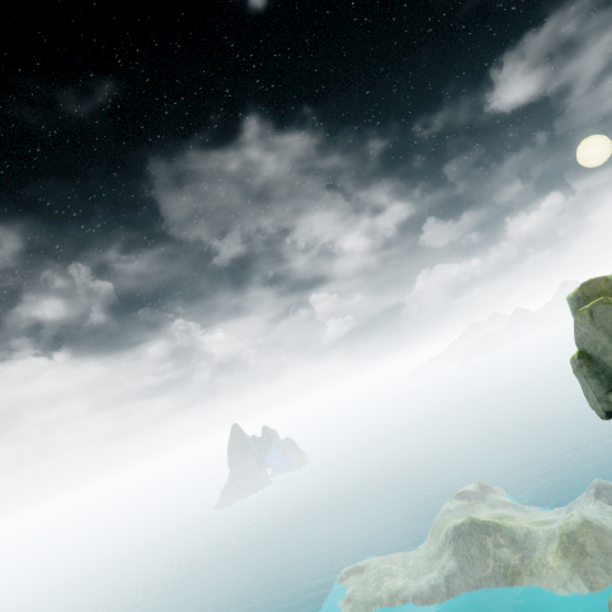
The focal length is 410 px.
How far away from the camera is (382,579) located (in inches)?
2339

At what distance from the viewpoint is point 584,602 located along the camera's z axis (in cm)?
4061

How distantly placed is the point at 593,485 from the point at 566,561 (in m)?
14.8

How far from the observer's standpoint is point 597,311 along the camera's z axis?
17140 mm

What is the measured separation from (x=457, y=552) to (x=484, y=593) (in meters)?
5.76

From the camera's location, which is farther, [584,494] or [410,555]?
[410,555]

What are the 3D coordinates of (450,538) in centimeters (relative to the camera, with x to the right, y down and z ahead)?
(2176, 3517, 5745)

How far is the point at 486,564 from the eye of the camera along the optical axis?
2001 inches

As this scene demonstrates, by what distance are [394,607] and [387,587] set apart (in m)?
3.66

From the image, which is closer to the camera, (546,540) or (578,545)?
(578,545)

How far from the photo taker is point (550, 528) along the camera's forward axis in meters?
50.7

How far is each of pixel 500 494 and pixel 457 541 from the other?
21.0m

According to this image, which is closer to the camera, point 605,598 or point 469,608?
point 605,598

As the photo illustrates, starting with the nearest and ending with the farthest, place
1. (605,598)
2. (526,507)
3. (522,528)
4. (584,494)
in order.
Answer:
(605,598) < (522,528) < (584,494) < (526,507)

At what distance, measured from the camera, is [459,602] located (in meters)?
49.5

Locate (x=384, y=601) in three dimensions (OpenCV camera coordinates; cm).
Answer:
(1145, 4293, 5513)

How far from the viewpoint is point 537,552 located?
48.6 meters

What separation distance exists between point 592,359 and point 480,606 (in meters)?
47.9

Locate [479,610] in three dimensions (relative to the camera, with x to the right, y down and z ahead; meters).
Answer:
(22.13, 38.81, 47.83)

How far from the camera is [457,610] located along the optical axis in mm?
48754

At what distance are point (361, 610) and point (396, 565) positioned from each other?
383 inches

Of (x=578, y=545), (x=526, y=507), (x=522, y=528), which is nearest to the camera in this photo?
(x=578, y=545)

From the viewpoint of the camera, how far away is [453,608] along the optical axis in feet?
161
